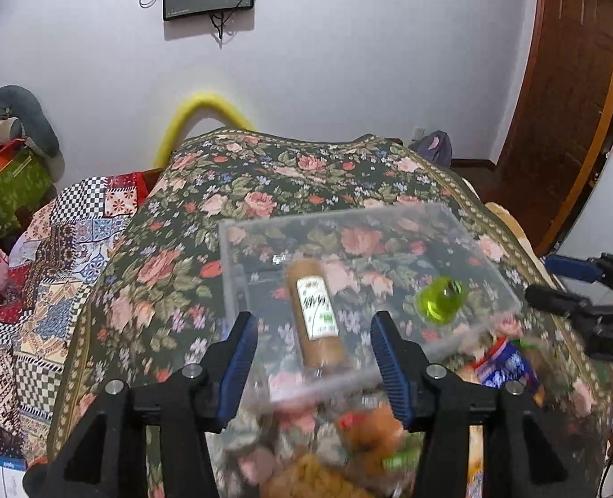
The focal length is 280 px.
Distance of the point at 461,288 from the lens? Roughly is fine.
roughly 25 cm

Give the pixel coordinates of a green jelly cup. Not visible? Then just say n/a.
441,299

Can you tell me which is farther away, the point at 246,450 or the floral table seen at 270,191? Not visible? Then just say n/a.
the floral table seen at 270,191

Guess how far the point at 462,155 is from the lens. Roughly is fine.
roughly 181 cm

